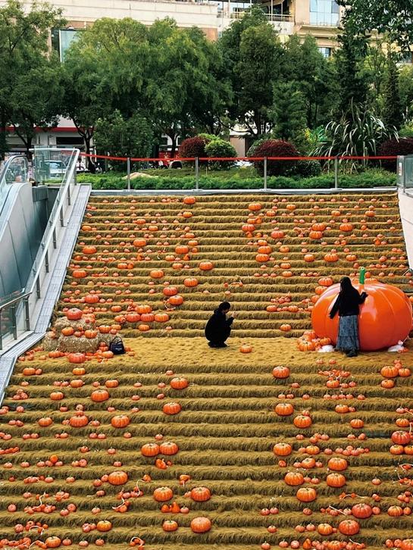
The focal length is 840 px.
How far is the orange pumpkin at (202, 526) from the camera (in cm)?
1026.6
